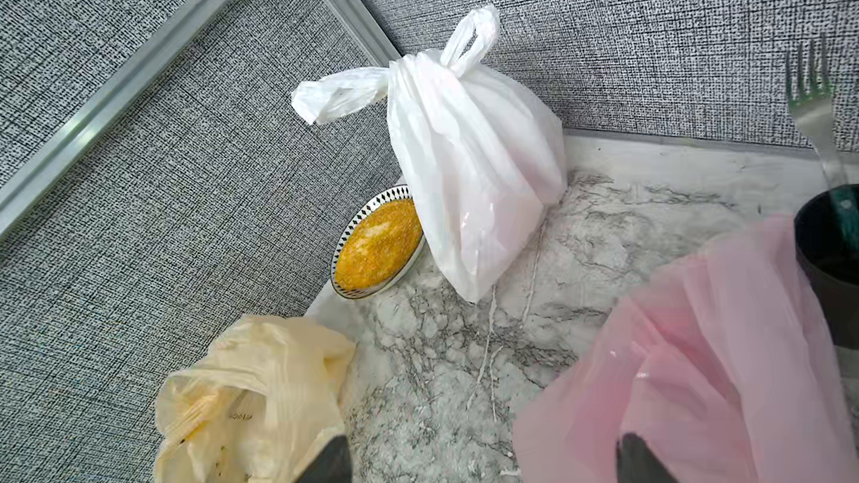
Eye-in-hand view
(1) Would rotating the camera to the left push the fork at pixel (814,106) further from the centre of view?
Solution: yes
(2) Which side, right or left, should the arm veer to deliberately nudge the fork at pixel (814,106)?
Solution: right
